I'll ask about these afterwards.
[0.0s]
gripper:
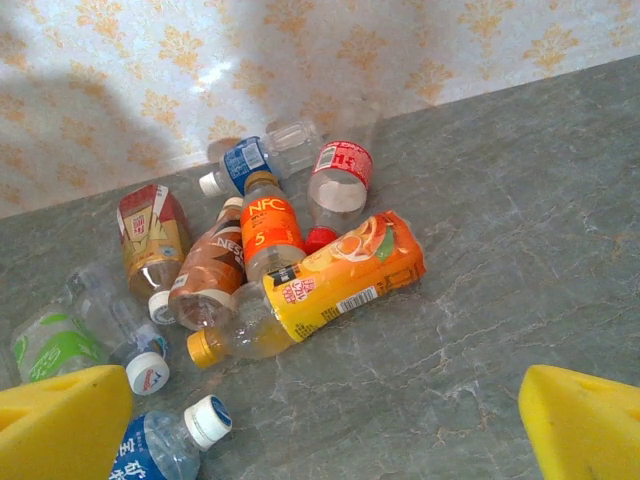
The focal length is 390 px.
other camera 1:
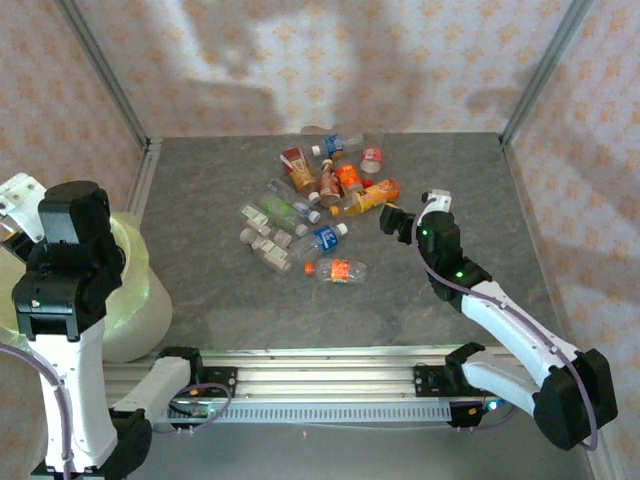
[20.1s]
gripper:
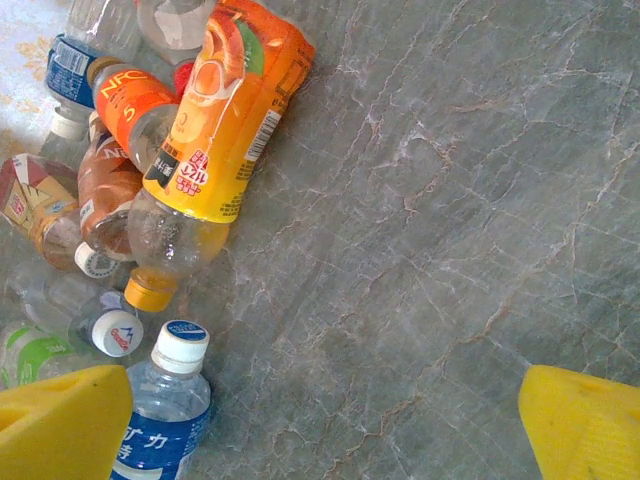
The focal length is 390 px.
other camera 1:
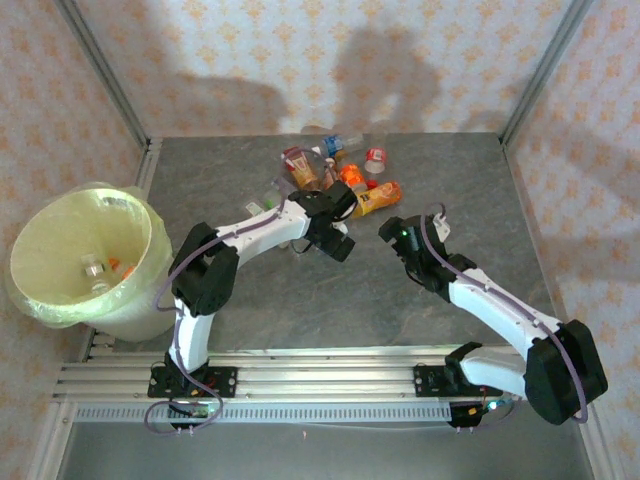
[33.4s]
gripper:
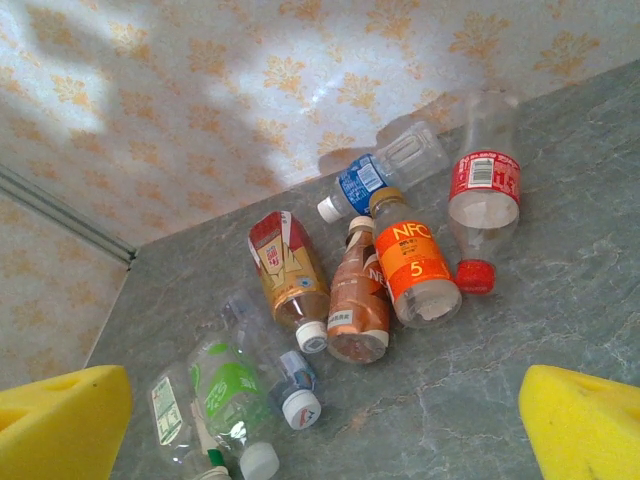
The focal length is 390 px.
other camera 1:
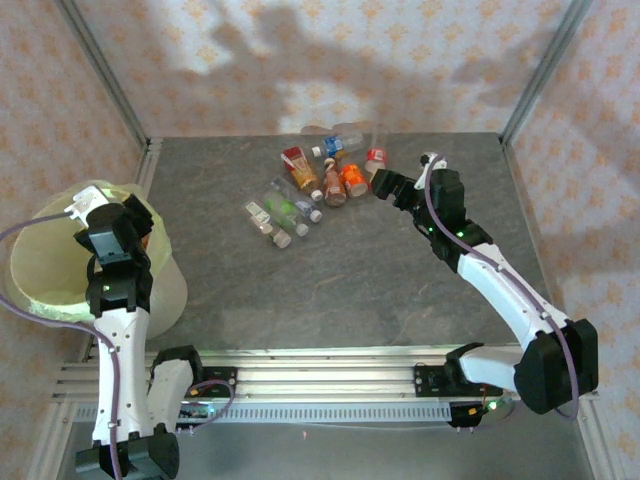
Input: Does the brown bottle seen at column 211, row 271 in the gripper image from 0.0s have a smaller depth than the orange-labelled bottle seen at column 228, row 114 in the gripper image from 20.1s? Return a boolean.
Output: false
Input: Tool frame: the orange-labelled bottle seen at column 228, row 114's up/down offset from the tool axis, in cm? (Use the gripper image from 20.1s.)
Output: up 3.8
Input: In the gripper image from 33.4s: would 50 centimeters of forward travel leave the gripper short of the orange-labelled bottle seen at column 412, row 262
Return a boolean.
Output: false
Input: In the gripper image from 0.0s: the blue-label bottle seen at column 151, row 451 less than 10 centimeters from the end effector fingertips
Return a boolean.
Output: false
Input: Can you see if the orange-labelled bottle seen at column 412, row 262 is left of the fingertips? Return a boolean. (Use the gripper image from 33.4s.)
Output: false
